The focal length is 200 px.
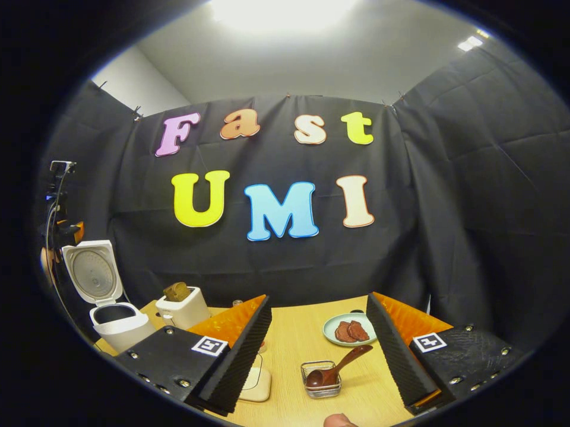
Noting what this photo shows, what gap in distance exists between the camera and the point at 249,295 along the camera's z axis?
893mm

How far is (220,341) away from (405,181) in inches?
43.05

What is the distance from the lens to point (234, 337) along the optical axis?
3.26 inches

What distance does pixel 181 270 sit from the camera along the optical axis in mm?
904

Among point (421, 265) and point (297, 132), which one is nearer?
point (421, 265)

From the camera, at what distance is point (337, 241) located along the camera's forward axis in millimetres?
886

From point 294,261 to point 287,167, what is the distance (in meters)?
0.537

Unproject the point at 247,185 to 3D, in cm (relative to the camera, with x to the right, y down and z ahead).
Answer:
(-19.1, -16.1, 95.3)

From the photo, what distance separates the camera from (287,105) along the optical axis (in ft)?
3.417

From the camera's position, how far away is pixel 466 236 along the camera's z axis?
519 mm

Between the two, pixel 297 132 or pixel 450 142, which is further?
pixel 297 132

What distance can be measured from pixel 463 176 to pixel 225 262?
4.049 feet

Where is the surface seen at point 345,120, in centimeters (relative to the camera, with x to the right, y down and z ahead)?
(34.9, -66.5, 101.4)

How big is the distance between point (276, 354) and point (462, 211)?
3.120 feet

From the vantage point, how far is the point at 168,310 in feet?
1.519

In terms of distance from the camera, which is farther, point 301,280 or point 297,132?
point 297,132

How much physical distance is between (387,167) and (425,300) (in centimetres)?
86.1

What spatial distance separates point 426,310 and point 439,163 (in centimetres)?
86.9

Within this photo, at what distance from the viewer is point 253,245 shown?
0.915 m

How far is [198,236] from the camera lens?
92.6cm

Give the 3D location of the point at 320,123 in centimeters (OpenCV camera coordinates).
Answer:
(19.2, -61.3, 100.7)
